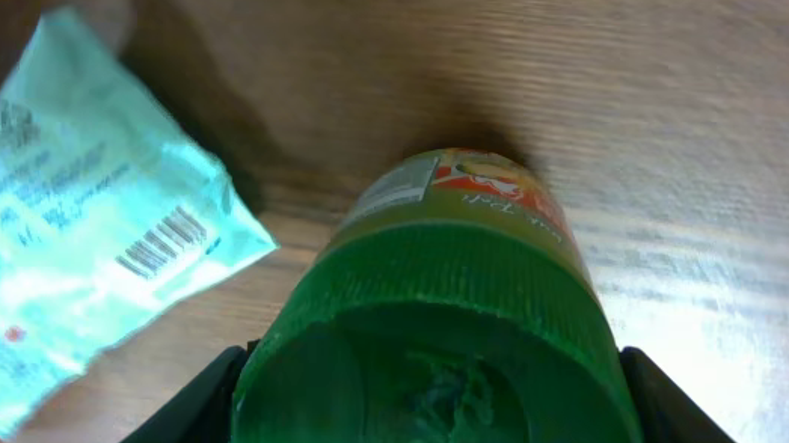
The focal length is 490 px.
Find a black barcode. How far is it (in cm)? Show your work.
Pixel: (174, 238)
Opposite edges: (133, 272), (196, 220)
Span in the image = sqrt((196 - 133)^2 + (272 - 220)^2) = 82 px
Actual span ≈ 2.3 cm
Depth = focal length * actual span / span in the image = 490 * 2.3 / 82 = 13.7 cm
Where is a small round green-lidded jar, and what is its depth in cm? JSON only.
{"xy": [421, 274], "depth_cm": 6.7}
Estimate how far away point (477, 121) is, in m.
0.145
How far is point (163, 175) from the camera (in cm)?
13.5
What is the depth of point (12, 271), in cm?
13.2
